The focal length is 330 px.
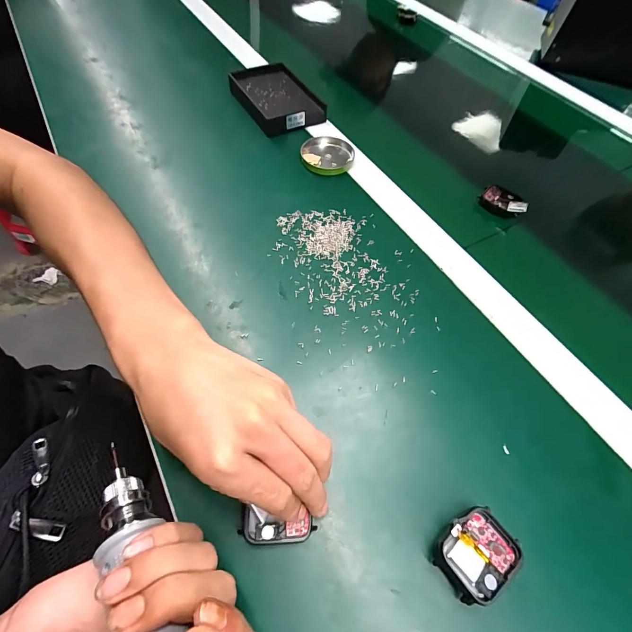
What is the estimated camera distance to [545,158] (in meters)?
0.73

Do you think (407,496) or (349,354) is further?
(349,354)

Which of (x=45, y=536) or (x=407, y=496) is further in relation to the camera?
(x=45, y=536)

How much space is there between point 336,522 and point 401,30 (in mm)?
853

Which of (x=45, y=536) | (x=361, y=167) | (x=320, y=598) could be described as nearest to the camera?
(x=320, y=598)

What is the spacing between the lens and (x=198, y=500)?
22.6 centimetres

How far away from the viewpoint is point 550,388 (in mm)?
281

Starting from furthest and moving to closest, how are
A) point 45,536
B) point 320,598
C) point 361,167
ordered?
point 361,167 → point 45,536 → point 320,598

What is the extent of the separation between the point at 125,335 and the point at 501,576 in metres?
0.27

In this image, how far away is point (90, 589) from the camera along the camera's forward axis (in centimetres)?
17.3

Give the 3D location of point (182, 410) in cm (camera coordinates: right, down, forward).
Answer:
(-7.0, 4.9, 17.4)

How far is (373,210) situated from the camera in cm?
36.8

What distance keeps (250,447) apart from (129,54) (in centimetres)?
94.9

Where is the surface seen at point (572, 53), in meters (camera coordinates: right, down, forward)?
(0.448, -0.458, 0.583)

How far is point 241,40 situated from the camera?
1.821 ft

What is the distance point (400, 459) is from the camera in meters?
0.24

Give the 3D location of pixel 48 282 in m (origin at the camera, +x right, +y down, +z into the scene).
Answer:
(-0.889, -0.111, 1.108)

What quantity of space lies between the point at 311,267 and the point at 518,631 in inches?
11.67

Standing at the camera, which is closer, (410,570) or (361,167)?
(410,570)

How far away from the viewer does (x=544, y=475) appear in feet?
0.80

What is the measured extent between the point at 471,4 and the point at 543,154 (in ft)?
2.28

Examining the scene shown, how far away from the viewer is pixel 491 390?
0.901 ft

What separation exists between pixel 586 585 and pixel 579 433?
0.329 ft
